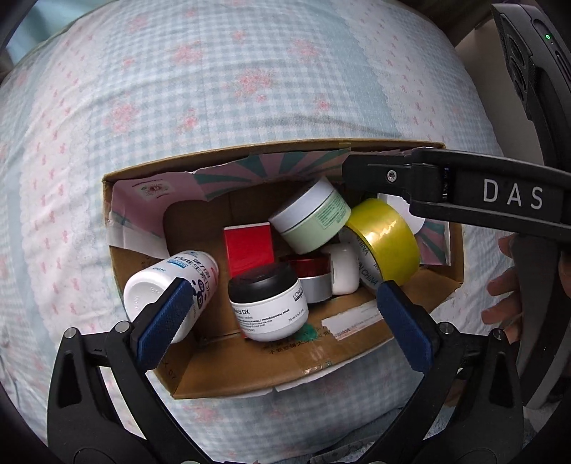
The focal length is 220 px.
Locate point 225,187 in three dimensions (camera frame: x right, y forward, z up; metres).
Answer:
(-0.054, 0.193, 0.028)

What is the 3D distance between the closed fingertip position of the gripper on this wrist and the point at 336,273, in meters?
0.113

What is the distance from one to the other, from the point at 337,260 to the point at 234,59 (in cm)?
28.2

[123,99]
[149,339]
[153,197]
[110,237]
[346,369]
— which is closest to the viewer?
[149,339]

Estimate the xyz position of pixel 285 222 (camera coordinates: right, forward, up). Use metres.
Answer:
(0.000, 0.182, -0.003)

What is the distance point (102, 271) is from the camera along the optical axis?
0.181 meters

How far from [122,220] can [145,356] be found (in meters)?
0.102

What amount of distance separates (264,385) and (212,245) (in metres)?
0.142

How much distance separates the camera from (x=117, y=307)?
0.603 ft

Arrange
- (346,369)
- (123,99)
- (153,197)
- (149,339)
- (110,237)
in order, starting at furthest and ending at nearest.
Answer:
1. (346,369)
2. (123,99)
3. (153,197)
4. (110,237)
5. (149,339)

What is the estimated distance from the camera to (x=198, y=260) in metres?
0.169

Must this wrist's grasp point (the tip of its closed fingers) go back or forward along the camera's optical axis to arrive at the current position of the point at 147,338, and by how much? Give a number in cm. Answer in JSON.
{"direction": "back", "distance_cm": 6.5}

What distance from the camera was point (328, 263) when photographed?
20.4cm

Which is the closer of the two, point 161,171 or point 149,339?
point 149,339

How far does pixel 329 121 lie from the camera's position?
25.2 cm

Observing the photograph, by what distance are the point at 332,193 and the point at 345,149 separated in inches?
1.62

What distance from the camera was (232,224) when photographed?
0.219 metres

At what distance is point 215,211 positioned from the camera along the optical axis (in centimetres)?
21.5

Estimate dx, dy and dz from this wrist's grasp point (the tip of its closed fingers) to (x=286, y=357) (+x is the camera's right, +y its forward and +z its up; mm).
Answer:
(1, 27, -81)

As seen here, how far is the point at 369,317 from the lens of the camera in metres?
0.185

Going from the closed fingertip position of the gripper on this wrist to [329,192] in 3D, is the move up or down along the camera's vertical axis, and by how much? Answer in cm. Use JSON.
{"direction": "up", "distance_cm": 5.6}

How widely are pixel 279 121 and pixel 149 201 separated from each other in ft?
0.541

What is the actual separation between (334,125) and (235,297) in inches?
8.91

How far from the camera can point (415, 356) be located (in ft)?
0.216

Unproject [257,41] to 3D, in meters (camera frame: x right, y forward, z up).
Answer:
(-0.040, 0.236, 0.253)

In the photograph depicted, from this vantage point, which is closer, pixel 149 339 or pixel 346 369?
pixel 149 339

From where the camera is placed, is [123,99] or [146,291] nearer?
[146,291]
